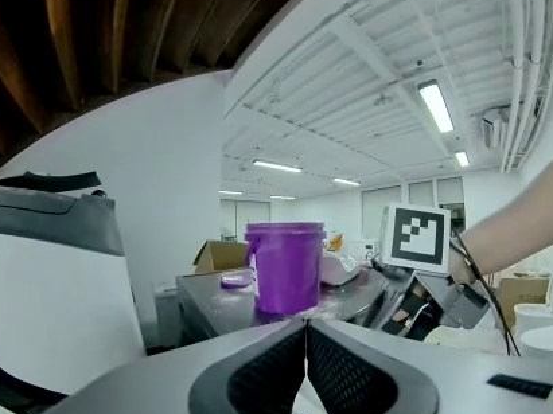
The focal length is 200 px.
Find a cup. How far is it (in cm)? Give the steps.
Location: (284, 265)
Endpoints: (255, 269), (319, 268)
Span in pixels = √((319 - 255)² + (269 - 268)²) = 64 px
Real span ≈ 11.7 cm
Depth = focal length · real span / span in pixels = 200 · 11.7 / 64 = 36.6 cm
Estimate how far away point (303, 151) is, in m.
3.999
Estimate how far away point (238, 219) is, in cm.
511.9
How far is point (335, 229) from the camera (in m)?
5.779
